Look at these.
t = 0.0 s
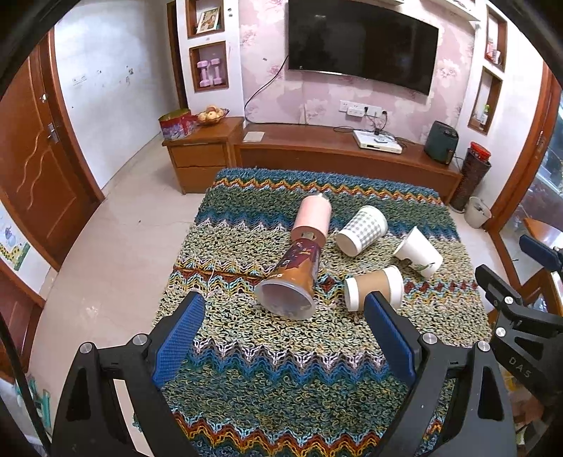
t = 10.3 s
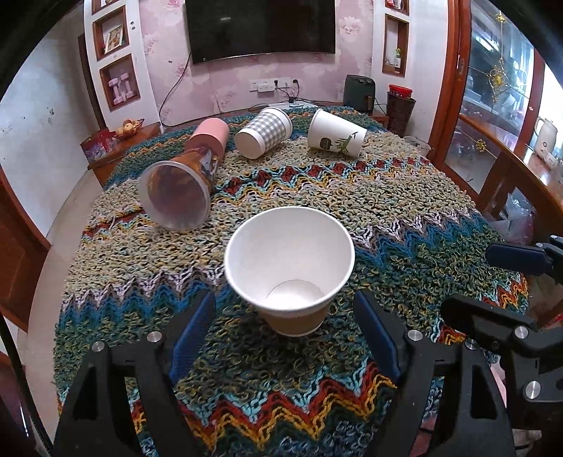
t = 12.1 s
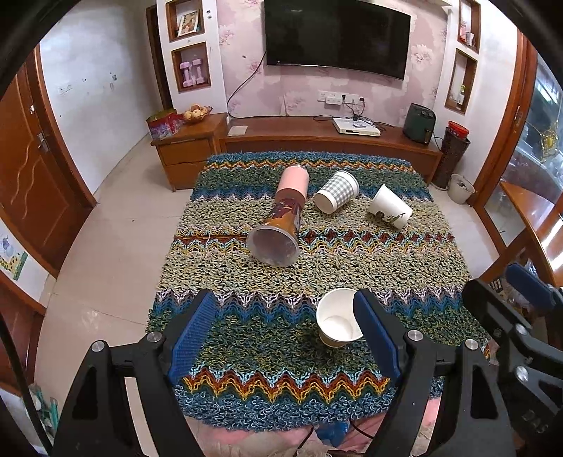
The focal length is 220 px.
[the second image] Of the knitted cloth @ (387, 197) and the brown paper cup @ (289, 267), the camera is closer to the brown paper cup.
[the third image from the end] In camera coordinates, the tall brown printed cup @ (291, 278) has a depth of 11 inches.
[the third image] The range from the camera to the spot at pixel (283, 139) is 54 inches.
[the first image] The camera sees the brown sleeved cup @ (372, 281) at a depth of 12 inches.
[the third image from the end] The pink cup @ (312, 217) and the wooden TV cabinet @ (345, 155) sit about 43 inches from each other.
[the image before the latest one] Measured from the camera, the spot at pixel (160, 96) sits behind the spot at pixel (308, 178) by 36 inches.
